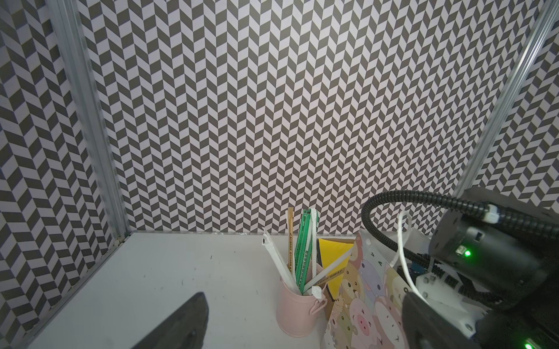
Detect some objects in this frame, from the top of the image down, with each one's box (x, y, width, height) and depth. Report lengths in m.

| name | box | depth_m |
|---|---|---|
| green pencil | [295, 211, 13, 75] | 0.427 |
| green pencil | [297, 214, 15, 80] | 0.424 |
| white pen | [262, 230, 39, 65] | 0.358 |
| pink metal bucket | [276, 270, 50, 67] | 0.382 |

